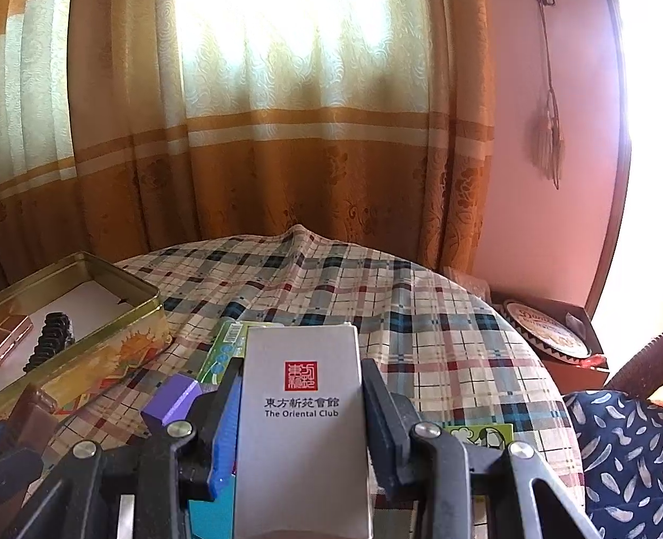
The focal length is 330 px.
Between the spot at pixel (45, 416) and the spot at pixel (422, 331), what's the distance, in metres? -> ~0.275 metres.
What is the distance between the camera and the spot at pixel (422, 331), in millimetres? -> ~272 millimetres.
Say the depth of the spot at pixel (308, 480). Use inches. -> ~3.2 inches.
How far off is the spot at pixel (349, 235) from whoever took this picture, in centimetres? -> ~68.7 centimetres.
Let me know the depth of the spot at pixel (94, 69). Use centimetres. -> ~50.8 centimetres.
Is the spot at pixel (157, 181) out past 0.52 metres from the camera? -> Yes.
